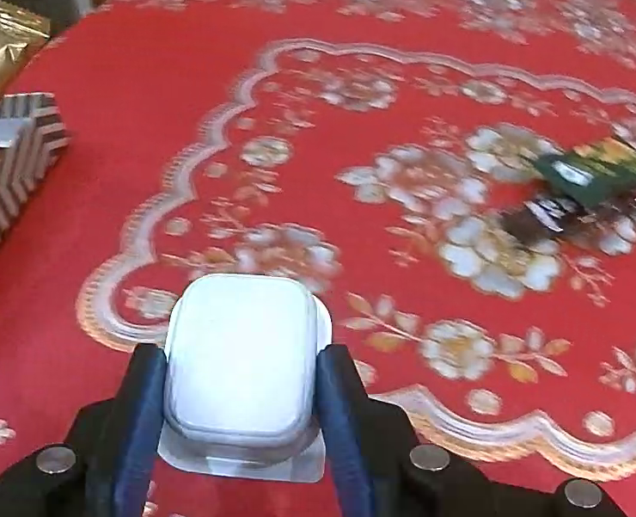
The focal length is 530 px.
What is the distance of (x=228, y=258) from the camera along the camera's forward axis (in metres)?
0.245

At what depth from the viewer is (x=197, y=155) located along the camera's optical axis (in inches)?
11.70

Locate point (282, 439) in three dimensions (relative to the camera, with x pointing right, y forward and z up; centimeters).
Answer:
(-0.7, 11.1, -4.0)

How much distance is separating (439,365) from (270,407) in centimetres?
11.2

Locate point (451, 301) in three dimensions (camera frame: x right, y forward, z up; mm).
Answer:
(59, 226, -19)

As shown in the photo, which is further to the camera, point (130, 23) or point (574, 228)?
point (130, 23)

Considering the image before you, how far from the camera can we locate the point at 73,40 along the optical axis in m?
0.422

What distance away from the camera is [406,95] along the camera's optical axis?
33.0 centimetres

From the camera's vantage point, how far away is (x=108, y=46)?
1.331 ft

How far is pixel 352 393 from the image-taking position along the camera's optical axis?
0.100 metres

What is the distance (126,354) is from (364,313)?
4.04 inches

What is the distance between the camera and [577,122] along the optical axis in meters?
0.309

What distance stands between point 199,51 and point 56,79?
0.123m

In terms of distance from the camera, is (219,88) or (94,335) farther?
(219,88)

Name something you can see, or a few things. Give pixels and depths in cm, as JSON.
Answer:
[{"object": "red flowered tablecloth", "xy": [395, 43], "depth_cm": 37.5}, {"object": "white sealed snack cup", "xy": [237, 362], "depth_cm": 11.7}]

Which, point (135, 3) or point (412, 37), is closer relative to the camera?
point (412, 37)

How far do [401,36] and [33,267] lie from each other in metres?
0.310

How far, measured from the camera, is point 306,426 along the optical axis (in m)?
0.115
